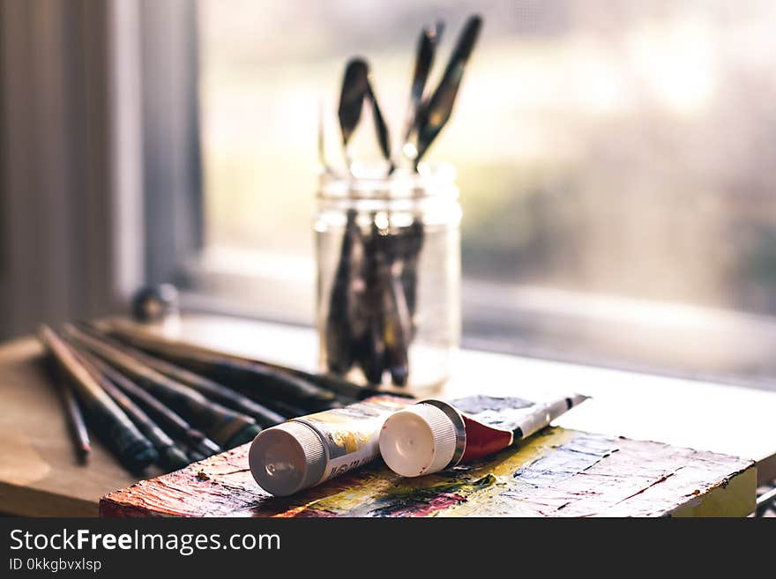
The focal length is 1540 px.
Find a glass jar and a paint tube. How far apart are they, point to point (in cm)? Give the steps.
Glass jar: pixel (388, 276), depth: about 86.9 cm
Paint tube: pixel (462, 429), depth: about 65.8 cm
Gap across the image: about 7.4 cm
Depth gap = 86.9 - 65.8 = 21.1 cm
Total distance = sqrt(gap across the image^2 + depth gap^2) = sqrt(7.4^2 + 21.1^2) = 22.4 cm
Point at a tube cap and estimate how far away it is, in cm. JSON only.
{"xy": [287, 458], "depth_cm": 64.2}
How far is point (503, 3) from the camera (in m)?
1.041
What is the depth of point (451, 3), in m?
1.064
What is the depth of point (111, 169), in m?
1.166
